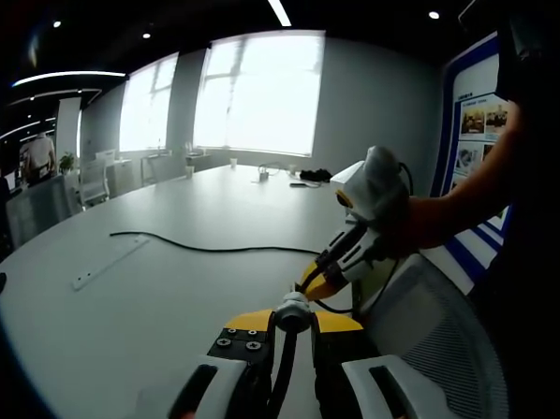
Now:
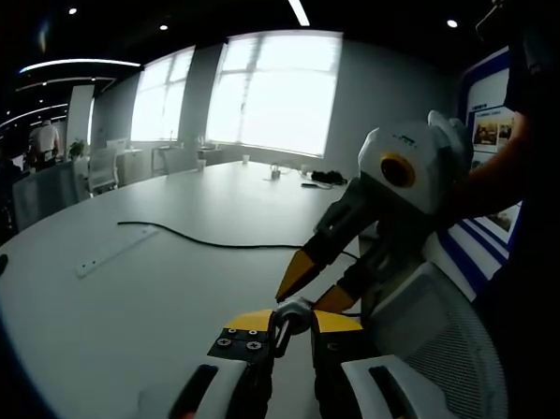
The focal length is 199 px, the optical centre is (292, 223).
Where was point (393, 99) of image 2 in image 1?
[378, 94]
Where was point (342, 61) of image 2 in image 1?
[325, 59]
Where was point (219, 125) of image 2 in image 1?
[206, 131]
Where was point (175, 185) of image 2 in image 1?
[165, 193]
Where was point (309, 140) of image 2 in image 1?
[296, 140]
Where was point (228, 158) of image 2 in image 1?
[217, 163]
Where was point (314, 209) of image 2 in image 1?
[303, 207]
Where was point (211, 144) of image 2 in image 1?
[199, 150]
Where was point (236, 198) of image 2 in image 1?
[225, 203]
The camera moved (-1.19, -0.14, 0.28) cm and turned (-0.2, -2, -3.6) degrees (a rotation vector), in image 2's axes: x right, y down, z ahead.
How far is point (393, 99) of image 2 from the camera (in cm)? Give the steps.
Same point in image 1: (378, 94)
Lens distortion: too large to triangulate
Depth ~ 180.5 cm
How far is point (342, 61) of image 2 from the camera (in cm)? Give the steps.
Same point in image 1: (325, 59)
Lens distortion: too large to triangulate
Depth ~ 182.2 cm
